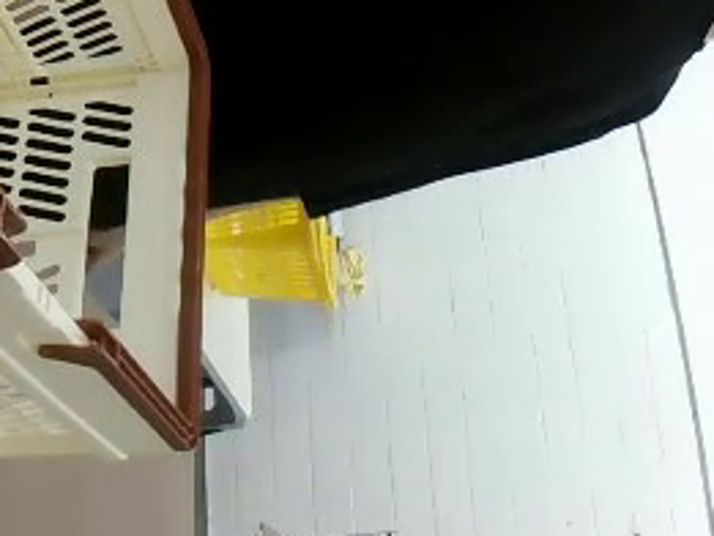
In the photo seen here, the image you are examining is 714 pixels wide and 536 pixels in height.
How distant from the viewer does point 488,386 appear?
4246 millimetres

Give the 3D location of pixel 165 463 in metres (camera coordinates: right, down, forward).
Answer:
(-0.224, 0.229, 1.133)

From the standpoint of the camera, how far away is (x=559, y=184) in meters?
4.522

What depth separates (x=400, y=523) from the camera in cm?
409.4

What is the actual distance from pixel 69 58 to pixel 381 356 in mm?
3841

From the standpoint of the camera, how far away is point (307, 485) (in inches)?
166.10

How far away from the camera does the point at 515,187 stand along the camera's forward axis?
4550 millimetres

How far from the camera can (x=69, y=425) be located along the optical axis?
0.431 m

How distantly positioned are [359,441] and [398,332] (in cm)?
51.7

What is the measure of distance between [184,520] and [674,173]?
3.739m

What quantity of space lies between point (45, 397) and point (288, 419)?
398.3 cm

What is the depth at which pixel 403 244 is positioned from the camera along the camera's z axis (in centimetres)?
453.9

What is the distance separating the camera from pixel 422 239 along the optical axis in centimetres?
453.0

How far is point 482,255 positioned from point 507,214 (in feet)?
0.750

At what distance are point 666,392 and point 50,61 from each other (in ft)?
12.813

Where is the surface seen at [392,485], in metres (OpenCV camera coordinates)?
(0.156, 0.923, 4.155)

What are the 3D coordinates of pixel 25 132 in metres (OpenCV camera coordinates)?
(-0.201, -0.084, 0.579)

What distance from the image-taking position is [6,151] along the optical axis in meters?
0.576
